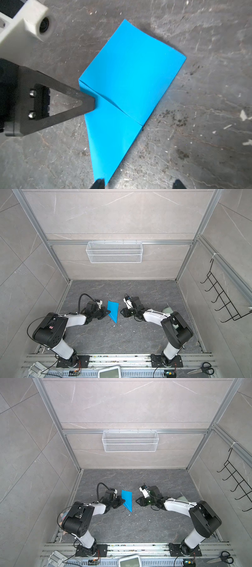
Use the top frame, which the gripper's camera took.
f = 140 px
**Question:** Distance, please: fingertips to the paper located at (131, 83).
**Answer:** Roughly 11.5 cm

